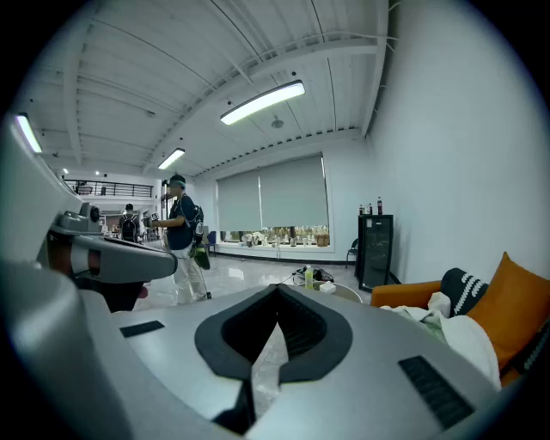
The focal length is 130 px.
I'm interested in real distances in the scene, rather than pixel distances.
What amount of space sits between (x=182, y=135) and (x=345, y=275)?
4.22 meters

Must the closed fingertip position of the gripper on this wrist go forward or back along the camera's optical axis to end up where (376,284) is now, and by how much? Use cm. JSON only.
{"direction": "forward", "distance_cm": 128.2}

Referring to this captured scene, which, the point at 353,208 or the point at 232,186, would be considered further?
the point at 232,186

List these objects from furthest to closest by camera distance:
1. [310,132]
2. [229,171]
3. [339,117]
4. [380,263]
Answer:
[229,171] > [310,132] > [339,117] > [380,263]

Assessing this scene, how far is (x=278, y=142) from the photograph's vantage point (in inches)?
114.12

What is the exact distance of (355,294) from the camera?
0.86m

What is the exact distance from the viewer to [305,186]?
9.894 ft

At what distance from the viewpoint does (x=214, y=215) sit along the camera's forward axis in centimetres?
408.1

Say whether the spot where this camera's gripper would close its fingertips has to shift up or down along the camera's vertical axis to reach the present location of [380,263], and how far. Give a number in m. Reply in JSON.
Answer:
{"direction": "down", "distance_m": 0.488}

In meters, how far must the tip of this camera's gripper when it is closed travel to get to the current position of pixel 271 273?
2.62

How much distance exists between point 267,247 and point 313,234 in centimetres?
119.5

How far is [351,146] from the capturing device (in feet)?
7.95

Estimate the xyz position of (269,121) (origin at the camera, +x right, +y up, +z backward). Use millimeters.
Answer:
(-150, 1924, -2126)

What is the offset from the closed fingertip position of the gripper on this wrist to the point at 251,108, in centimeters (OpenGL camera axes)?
(-33.7, 155.5, -127.7)

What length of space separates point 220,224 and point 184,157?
234.8cm

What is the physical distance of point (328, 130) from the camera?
2423 mm

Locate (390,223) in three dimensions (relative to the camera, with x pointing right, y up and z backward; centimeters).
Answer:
(135.7, -2.8, -125.9)

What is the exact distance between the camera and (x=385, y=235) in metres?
1.32

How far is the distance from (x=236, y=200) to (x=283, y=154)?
1927mm

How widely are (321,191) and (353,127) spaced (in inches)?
64.74

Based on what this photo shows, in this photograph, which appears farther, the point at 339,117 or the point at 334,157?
the point at 334,157

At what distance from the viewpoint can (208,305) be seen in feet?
0.20

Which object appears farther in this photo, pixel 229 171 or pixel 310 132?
pixel 229 171

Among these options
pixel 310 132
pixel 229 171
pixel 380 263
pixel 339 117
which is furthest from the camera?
pixel 229 171

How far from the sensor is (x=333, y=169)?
103.42 inches

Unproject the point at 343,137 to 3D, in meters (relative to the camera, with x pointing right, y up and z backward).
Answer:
(1.450, 1.837, -2.372)

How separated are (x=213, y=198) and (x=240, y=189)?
1.07m
